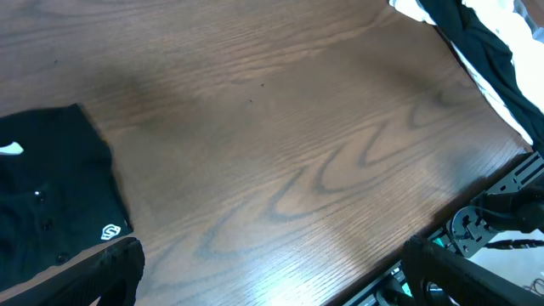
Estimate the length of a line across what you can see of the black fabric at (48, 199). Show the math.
Physical span: about 20.9 cm
Edge pixels: (24, 112), (66, 260)
Span in the image = sqrt((66 - 24)^2 + (260 - 112)^2) = 154 px
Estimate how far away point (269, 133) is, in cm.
47.5
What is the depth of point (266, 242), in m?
0.429
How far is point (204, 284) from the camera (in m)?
0.396
